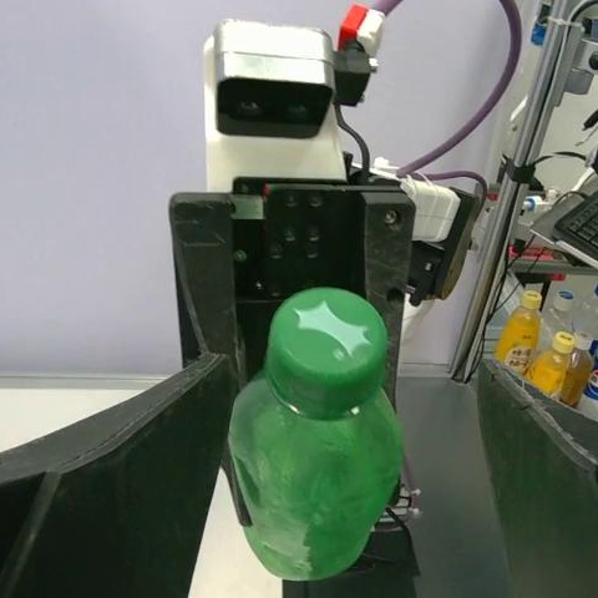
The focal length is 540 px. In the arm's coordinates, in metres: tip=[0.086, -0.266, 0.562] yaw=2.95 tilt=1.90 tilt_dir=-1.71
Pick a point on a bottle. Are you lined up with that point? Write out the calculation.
Bottle: pixel (314, 429)
Spot straight below the gripper: (353, 366)
Error right in the image ≈ -0.008 m
Error up in the image ≈ -0.012 m
Image right, in the arm's axes = (cos(yaw), sin(yaw)) = (cos(2.95), sin(2.95)) = (-0.982, 0.190)
Image up, in the arm's axes = (-sin(yaw), cos(yaw)) = (-0.190, -0.982)
Move = error right × image right + error up × image up = -0.008 × (-0.982, 0.190) + (-0.012) × (-0.190, -0.982) = (0.010, 0.010) m
New position = tip + move = (0.086, -0.266) + (0.010, 0.010) = (0.096, -0.256) m
Length of the move = √(0.010² + 0.010²) = 0.014 m
Lined up (within 0.02 m)? 0.014 < 0.02, so yes
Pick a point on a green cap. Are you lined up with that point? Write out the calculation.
Green cap: pixel (325, 360)
Spot straight below the gripper: (353, 366)
Error right in the image ≈ -0.007 m
Error up in the image ≈ -0.016 m
Image right, in the arm's axes = (cos(yaw), sin(yaw)) = (cos(2.95), sin(2.95)) = (-0.982, 0.190)
Image up, in the arm's axes = (-sin(yaw), cos(yaw)) = (-0.190, -0.982)
Move = error right × image right + error up × image up = -0.007 × (-0.982, 0.190) + (-0.016) × (-0.190, -0.982) = (0.010, 0.014) m
New position = tip + move = (0.086, -0.266) + (0.010, 0.014) = (0.096, -0.252) m
Length of the move = √(0.010² + 0.014²) = 0.017 m
Lined up (within 0.02 m)? 0.017 < 0.02, so yes
